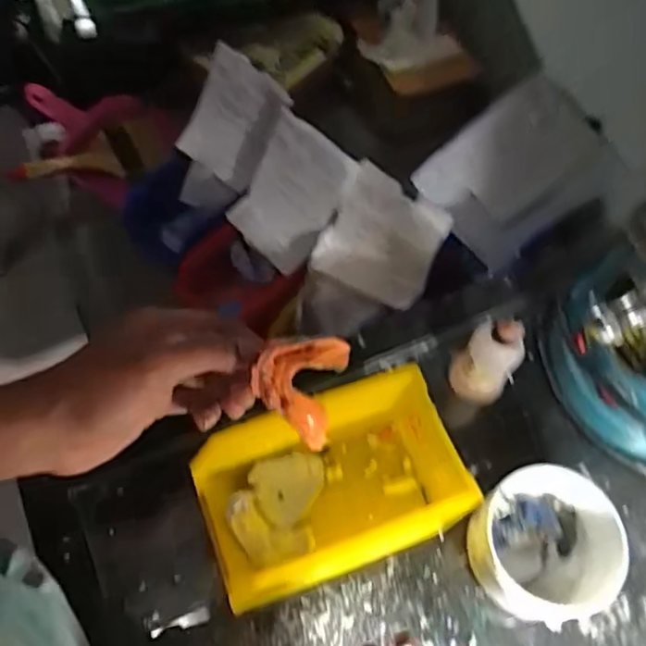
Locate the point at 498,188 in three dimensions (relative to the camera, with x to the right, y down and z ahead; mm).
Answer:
(195, -150, 717)

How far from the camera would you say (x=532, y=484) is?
0.486 meters

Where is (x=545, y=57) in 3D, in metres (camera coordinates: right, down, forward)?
(0.219, -0.261, 0.636)

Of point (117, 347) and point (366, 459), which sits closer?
point (117, 347)

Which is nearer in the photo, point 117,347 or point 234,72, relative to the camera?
point 117,347

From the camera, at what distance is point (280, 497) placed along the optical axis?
47.3 centimetres

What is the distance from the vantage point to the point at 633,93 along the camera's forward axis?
2.116 feet

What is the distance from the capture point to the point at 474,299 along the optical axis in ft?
1.882

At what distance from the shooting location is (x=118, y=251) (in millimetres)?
875

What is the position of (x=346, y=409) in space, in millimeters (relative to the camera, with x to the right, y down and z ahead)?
(17, 62, 459)

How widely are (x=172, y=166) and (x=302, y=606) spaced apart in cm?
52.0

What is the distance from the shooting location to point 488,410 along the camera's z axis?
556 mm

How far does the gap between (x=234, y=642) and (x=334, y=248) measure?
1.222 feet

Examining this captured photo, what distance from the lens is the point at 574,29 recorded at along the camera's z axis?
612 millimetres

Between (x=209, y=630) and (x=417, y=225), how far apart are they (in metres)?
0.387

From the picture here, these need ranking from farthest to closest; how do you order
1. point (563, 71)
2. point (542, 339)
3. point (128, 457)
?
point (563, 71) > point (542, 339) > point (128, 457)

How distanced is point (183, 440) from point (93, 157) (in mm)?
473

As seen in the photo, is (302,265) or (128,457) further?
(302,265)

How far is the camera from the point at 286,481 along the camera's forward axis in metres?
0.473

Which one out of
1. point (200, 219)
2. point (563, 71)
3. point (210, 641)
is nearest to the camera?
point (210, 641)

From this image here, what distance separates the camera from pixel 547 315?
0.557m

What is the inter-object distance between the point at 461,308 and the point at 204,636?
0.333 metres
